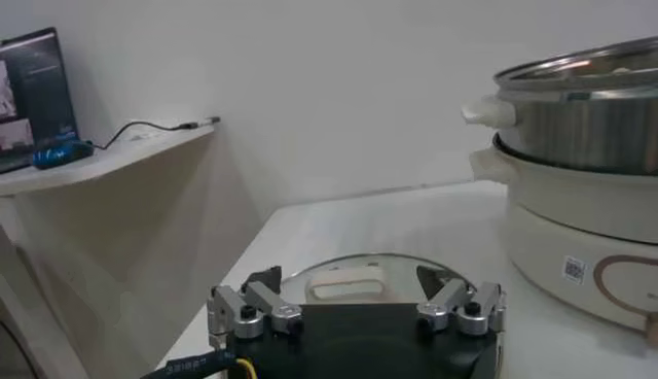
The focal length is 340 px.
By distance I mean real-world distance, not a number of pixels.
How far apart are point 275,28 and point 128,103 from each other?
0.38 meters

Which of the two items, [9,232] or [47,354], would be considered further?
[9,232]

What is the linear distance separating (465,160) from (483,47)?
20.7 cm

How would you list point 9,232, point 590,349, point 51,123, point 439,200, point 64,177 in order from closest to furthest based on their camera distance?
point 590,349 → point 64,177 → point 439,200 → point 51,123 → point 9,232

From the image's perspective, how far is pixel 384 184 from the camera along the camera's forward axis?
71.4 cm

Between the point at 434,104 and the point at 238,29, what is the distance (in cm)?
41.1

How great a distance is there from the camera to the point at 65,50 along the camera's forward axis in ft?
2.43

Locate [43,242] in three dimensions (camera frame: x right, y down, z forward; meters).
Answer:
(-0.793, 0.136, 0.918)

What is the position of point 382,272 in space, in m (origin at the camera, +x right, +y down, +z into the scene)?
(0.049, 0.077, 0.329)

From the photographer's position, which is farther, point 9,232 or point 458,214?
point 9,232

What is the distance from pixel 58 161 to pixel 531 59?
0.80m

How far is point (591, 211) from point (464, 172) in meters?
0.42

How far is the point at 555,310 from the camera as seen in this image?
324 millimetres

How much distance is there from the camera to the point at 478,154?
0.40 metres

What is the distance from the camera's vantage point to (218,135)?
0.74 meters

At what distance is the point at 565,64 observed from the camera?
421mm

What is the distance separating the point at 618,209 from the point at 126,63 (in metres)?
0.86

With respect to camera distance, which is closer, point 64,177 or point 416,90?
point 64,177

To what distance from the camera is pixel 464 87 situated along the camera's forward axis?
0.63m

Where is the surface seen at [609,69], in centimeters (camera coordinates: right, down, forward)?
(34.9, -15.5, 42.1)

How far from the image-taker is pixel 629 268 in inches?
10.18

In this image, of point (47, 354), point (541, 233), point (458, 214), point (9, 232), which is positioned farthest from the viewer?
point (9, 232)

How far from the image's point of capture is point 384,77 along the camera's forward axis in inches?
25.50
